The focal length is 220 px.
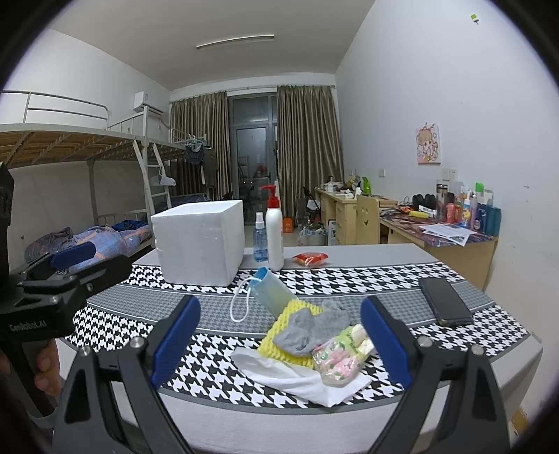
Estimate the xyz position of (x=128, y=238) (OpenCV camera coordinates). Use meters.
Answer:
(-1.313, 0.003, 1.526)

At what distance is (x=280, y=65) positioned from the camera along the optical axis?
119.15 inches

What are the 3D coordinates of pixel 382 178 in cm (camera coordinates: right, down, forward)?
(116.1, -67.8, 216.9)

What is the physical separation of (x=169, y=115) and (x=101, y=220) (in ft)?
9.153

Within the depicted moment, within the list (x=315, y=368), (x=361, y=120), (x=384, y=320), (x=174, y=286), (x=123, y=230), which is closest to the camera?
(x=384, y=320)

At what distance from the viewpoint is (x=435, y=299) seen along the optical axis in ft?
1.018

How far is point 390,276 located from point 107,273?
1.669ft

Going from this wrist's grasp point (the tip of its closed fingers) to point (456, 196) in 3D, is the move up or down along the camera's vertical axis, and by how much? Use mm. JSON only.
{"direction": "up", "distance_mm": 289}

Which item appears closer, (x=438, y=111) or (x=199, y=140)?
(x=438, y=111)

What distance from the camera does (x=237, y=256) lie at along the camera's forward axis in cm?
50.8

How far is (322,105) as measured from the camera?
346.6cm

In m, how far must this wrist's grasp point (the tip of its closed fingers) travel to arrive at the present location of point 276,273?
0.373

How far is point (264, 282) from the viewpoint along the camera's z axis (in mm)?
283

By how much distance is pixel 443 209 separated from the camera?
990 millimetres

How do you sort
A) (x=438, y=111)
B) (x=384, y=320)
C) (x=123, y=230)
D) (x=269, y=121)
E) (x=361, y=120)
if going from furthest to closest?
(x=269, y=121), (x=361, y=120), (x=123, y=230), (x=438, y=111), (x=384, y=320)

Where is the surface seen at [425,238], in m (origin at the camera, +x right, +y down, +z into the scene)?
(0.573, 0.003, 0.703)

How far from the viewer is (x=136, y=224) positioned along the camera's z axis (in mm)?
1787

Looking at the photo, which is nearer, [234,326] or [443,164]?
[234,326]

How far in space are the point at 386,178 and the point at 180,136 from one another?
3.748 m

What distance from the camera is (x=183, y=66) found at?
258.3cm

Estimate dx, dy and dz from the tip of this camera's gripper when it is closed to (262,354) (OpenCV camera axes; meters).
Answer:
(-0.022, 0.103, 0.099)

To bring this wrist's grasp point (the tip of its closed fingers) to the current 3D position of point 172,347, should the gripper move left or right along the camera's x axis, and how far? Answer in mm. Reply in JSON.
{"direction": "left", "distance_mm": 47}

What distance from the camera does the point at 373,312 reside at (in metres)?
0.096

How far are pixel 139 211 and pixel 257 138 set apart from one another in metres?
2.759

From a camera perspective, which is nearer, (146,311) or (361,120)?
(146,311)

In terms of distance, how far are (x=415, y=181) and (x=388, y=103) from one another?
0.936 meters

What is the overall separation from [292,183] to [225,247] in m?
3.600
